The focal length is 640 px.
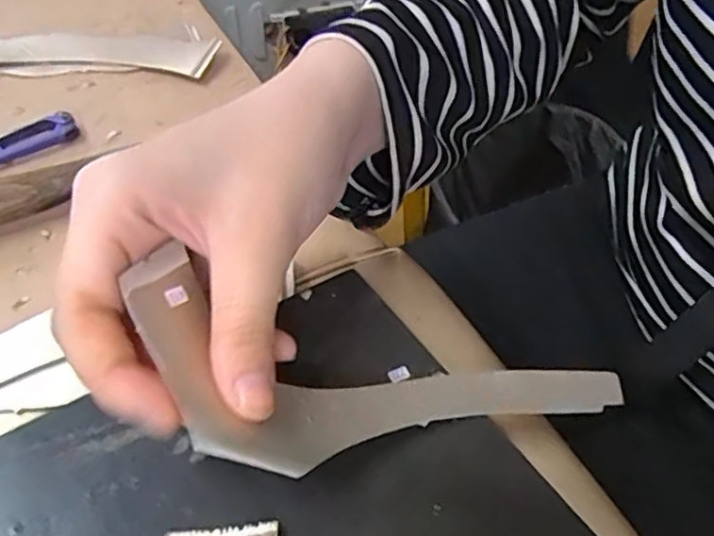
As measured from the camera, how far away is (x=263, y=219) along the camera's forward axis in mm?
193

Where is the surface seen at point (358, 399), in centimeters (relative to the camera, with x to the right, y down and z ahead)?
(0.1, 4.6, 21.9)

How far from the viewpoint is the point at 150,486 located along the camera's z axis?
209 millimetres

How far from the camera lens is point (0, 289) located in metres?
0.29

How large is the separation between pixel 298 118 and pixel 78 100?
0.23 meters

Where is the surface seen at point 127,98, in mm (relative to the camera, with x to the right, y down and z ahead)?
(-132, -97, 389)

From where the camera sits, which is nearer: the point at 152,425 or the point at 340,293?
the point at 152,425

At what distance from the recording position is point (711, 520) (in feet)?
1.05

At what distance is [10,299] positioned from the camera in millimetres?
289

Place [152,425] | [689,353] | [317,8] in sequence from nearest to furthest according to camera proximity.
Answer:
[152,425] → [689,353] → [317,8]

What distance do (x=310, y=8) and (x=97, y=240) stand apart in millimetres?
522

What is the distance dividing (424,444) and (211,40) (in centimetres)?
29.9

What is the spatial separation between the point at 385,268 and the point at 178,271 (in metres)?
0.12

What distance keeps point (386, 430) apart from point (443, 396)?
1.13 inches

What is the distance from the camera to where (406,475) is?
0.21 m

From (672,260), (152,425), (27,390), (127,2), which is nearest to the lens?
(152,425)

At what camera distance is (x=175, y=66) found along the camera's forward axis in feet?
1.31

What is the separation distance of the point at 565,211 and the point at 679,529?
25.9cm

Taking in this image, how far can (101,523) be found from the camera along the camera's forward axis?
20.1 centimetres

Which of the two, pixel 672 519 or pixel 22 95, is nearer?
pixel 672 519

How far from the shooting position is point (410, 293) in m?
0.29

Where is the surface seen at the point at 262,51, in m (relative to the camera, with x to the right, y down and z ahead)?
(-0.091, -0.212, 0.652)

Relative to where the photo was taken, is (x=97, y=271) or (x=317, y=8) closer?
(x=97, y=271)
